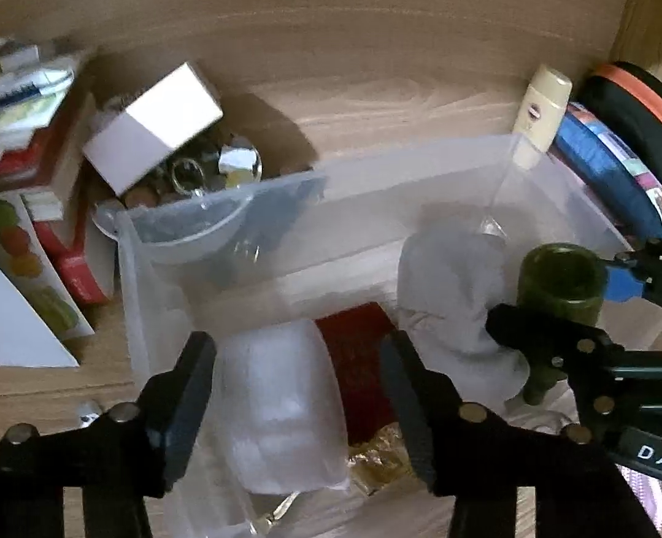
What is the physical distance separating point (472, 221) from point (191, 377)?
0.243 meters

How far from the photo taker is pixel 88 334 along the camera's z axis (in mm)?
193

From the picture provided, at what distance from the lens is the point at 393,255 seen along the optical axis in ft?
0.828

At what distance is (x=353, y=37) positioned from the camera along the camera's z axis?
8.96 inches

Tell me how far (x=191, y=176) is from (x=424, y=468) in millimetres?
177

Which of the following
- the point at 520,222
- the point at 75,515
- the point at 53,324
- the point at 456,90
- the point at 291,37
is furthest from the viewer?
the point at 456,90

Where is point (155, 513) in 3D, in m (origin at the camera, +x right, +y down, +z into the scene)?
(-0.082, 0.122, 0.141)

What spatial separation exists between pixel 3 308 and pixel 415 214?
0.251m

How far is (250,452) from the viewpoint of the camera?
0.125m

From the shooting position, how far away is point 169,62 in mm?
197

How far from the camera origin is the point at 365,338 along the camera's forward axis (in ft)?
0.621

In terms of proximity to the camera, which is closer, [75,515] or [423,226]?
[75,515]

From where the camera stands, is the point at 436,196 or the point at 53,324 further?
the point at 436,196

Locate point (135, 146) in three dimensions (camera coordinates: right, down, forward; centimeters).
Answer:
(-9.7, -6.0, 16.3)

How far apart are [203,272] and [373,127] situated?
7.23 inches

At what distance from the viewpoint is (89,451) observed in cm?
6.4

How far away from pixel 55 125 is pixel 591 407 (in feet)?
0.762

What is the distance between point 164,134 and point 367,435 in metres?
0.170

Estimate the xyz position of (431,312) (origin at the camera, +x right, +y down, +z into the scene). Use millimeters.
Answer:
(43, 19, 156)

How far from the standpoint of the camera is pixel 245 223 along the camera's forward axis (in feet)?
0.620

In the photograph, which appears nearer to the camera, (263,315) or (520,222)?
(263,315)

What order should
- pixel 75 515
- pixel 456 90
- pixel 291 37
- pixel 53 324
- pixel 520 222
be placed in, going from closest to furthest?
pixel 75 515
pixel 53 324
pixel 291 37
pixel 520 222
pixel 456 90

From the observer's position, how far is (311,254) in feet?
0.774
